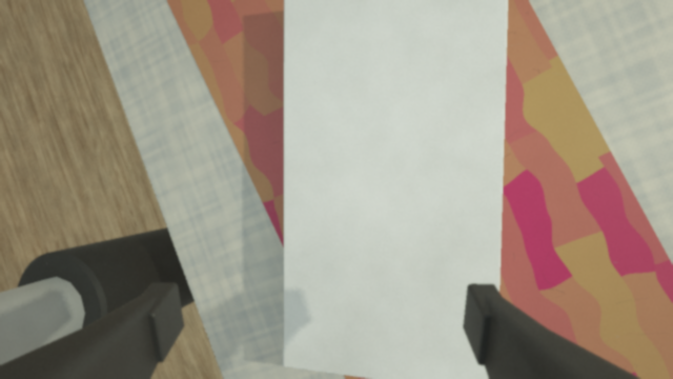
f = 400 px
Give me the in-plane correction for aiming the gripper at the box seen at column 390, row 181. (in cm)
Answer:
right by 3, up by 2
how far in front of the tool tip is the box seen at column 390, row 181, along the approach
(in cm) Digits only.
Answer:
9
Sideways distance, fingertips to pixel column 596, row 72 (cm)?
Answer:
right by 15
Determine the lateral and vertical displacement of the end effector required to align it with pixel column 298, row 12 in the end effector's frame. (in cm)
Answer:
left by 2, up by 11
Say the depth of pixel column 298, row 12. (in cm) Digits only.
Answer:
24
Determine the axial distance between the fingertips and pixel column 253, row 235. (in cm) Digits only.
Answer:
14
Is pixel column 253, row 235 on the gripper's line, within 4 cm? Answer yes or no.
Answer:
no
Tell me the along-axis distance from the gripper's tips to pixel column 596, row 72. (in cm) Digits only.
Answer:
12
